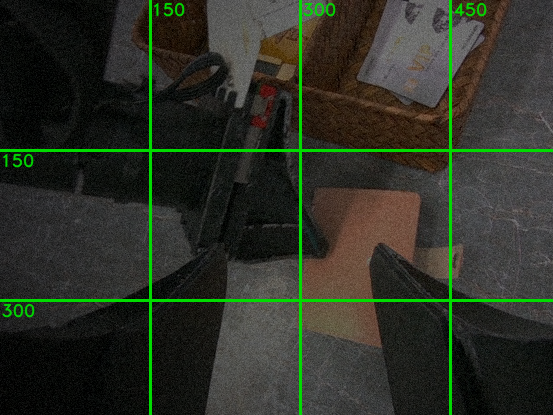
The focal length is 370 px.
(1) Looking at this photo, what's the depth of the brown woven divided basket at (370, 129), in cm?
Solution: 25.2 cm.
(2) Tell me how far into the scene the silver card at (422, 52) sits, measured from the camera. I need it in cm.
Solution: 30.0 cm.
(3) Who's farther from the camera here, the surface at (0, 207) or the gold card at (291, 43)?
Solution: The surface at (0, 207).
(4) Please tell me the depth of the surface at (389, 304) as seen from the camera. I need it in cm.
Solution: 11.5 cm.
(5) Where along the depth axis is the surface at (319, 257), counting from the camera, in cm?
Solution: 26.0 cm.
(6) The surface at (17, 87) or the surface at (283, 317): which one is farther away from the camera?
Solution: The surface at (283, 317).
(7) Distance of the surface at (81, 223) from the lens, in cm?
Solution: 36.9 cm.
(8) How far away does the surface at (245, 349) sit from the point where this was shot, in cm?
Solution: 28.7 cm.
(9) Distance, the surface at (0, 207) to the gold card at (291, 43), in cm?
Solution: 34.3 cm.
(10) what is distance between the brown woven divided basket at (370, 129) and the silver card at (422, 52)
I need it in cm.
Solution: 10.5 cm.
